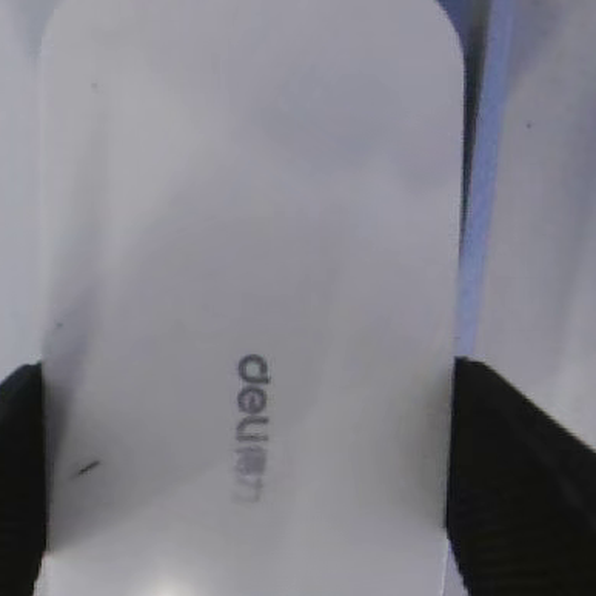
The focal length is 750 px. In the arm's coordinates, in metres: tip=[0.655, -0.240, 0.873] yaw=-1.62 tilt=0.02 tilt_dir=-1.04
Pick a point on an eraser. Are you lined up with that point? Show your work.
Eraser: pixel (251, 296)
Going straight down, the gripper lands at: (247, 410)
Offset right in the image ≈ 0.000 m
Offset up in the image ≈ 0.023 m
Image right, in the arm's axes = (cos(yaw), sin(yaw)) = (cos(-1.62), sin(-1.62)) = (-0.049, -0.999)
Image up, in the arm's axes = (-sin(yaw), cos(yaw)) = (0.999, -0.049)
Move = offset right × image right + offset up × image up = 0.000 × (-0.049, -0.999) + 0.023 × (0.999, -0.049) = (0.023, -0.001) m
Goal = tip + move = (0.655, -0.240) + (0.023, -0.001) = (0.678, -0.241) m
Distance to move = √(0.023² + (-0.001)²) = 0.023 m
Lined up (within 0.02 m)? 0.023 ≥ 0.02, so no
